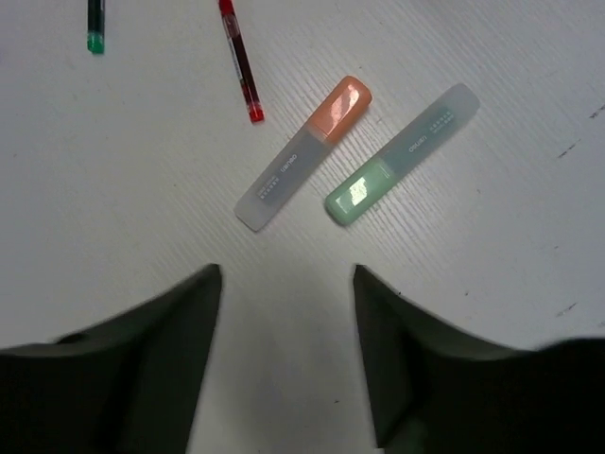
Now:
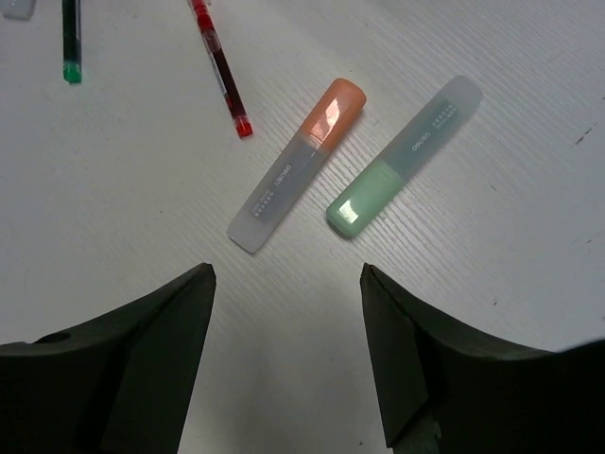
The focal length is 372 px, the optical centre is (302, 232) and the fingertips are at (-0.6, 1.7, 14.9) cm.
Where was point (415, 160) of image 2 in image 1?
[410, 160]
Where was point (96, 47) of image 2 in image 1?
[120, 19]
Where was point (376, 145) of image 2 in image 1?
[377, 141]
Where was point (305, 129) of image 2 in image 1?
[313, 121]
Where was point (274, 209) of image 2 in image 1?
[278, 193]
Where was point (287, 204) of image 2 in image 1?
[291, 190]
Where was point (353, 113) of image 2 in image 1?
[357, 111]
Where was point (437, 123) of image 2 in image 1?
[434, 128]
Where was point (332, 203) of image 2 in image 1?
[331, 193]
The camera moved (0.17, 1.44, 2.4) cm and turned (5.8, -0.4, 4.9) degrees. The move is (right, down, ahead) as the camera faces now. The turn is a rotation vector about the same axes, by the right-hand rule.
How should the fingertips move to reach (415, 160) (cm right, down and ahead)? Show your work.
Match in image 1: (410, 160)
Lens distortion: small
Without the rotation = (410, 160) rotated by (-5.8, 0.4, -4.9) degrees = (406, 189)
Disparity in y = 189 - 160 = 29 px
Pixels from centre = 189 - 232 = -43 px
Depth = (focal length · move down - pixels from centre · move ahead) / disparity = (372 · 1.44 - (-43) · 2.4) / 29 = (535.68 - (-103.2)) / 29 = 638.88 / 29 = 22.0 cm
Right of the camera = (x - centre x) · depth / focal length = (415 - 302) · 22.0 / 372 = 6.7 cm
Down from the camera = (y - centre y) · depth / focal length = (160 - 232) · 22.0 / 372 = -4.3 cm
From the fingertips = (right, down, depth) - fingertips = (6.7, -4.3, 22.0) - (-0.6, 1.7, 14.9) = (7.3, -6.0, 7.1) cm
If I closed now, would that point be between the fingertips? no
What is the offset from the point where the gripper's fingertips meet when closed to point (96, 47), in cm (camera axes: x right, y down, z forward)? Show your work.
Match in image 1: (120, 19)
Lens distortion: small
Without the rotation = (120, 19) rotated by (-5.8, 0.4, -4.9) degrees = (117, 82)
Disparity in y = 82 - 47 = 35 px
Pixels from centre = 82 - 232 = -150 px
Depth = (focal length · move down - pixels from centre · move ahead) / disparity = (372 · 1.44 - (-150) · 2.4) / 35 = (535.68 - (-360)) / 35 = 895.68 / 35 = 25.6 cm
Right of the camera ≈ -14.4 cm
Down from the camera ≈ -12.9 cm
From the fingertips = (right, down, depth) - fingertips = (-14.4, -12.9, 25.6) - (-0.6, 1.7, 14.9) = (-13.8, -14.6, 10.7) cm
If I closed now, would that point be between the fingertips? no
